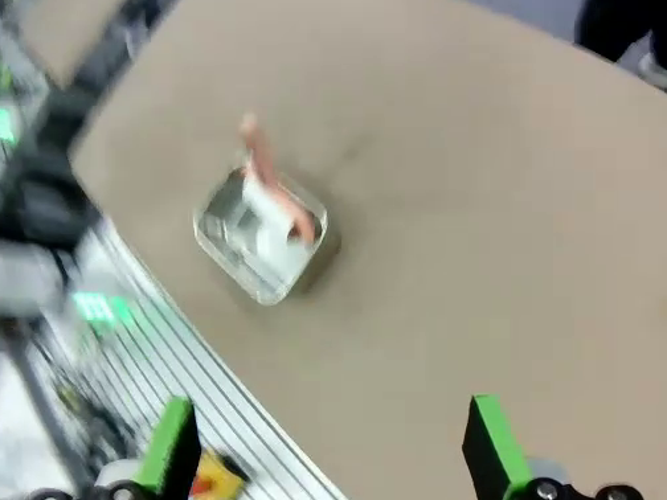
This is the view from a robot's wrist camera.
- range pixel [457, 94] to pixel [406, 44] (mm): 111
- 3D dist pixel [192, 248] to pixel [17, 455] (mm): 874
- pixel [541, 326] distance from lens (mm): 454
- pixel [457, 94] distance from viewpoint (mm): 550
